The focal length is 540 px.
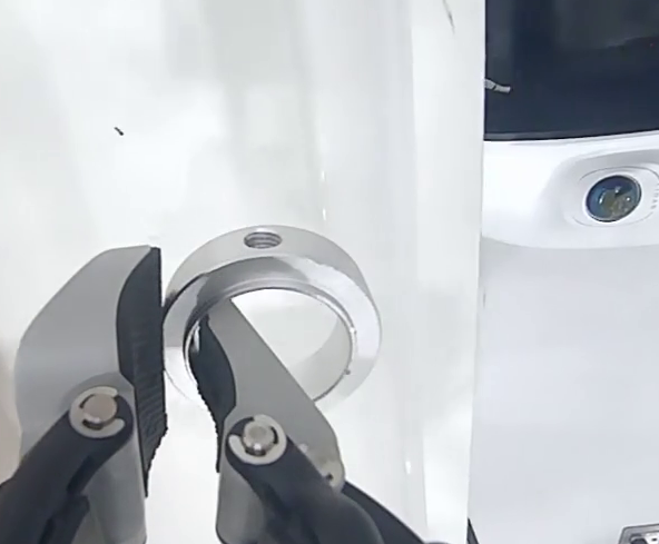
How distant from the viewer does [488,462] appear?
1359 millimetres

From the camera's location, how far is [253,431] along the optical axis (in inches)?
3.51

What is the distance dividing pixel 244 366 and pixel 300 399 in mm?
13

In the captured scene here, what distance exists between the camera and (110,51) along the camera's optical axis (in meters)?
0.187

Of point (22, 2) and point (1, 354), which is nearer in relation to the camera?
point (22, 2)

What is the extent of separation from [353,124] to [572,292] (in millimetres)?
1042

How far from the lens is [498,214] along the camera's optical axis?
655mm

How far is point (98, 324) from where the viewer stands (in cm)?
9.2

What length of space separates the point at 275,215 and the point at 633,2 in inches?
22.06

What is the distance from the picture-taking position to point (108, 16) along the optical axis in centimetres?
18.2

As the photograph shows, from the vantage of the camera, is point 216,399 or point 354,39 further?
point 354,39

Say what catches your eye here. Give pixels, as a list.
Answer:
- metal ring [263, 257]

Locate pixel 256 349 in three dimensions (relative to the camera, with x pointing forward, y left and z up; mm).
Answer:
(112, 15, -16)

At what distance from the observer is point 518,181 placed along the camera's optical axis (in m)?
0.627

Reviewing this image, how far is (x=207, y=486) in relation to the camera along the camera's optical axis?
0.961 ft

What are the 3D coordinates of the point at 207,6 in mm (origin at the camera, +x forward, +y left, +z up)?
(187, 42, 94)

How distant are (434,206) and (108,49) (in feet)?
0.420

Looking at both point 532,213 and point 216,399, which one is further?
point 532,213
